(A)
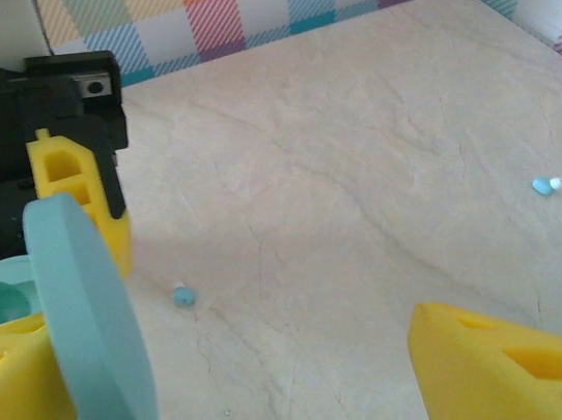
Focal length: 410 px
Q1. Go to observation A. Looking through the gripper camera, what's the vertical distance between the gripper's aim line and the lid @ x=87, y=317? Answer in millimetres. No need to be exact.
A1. 16 millimetres up

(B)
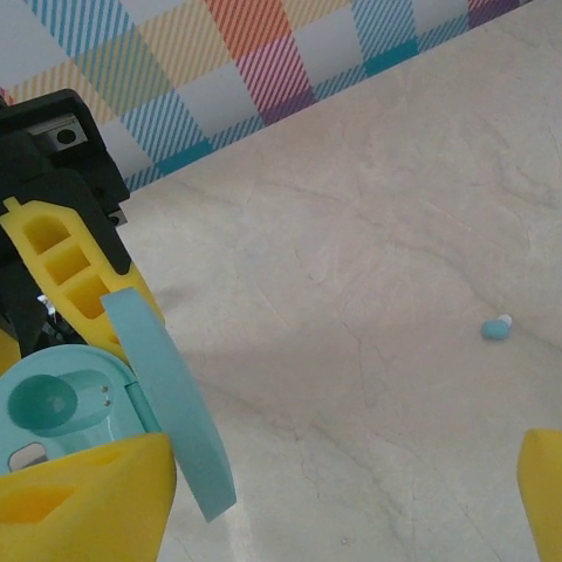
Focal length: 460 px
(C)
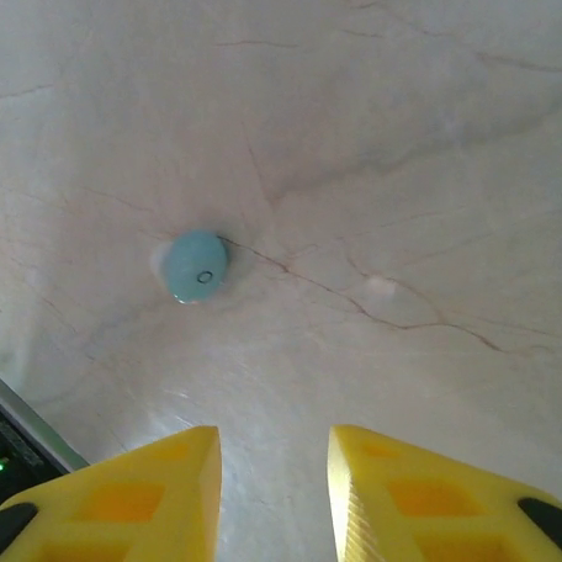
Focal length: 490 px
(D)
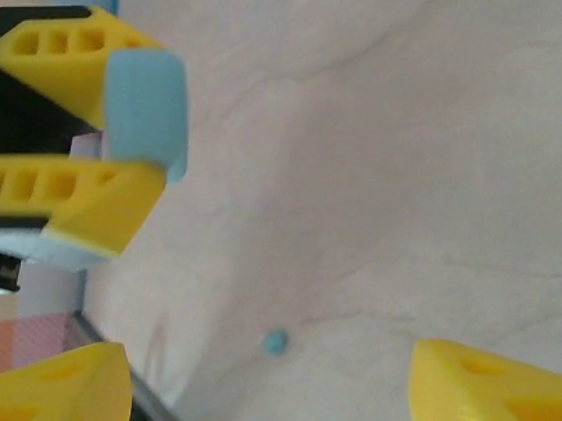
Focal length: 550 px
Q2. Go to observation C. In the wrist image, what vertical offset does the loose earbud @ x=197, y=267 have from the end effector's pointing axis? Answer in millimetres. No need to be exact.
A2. 14 millimetres up

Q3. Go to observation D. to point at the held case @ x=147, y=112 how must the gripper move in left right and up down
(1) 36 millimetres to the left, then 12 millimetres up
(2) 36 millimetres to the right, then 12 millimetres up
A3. 1

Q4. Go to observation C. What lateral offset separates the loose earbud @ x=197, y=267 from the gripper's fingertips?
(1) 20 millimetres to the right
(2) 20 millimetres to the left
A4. 2

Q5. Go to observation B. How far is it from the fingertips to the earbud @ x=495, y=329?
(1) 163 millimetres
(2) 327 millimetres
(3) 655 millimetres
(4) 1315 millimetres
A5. 2

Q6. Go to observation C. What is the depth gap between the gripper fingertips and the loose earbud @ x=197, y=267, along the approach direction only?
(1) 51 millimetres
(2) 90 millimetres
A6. 1

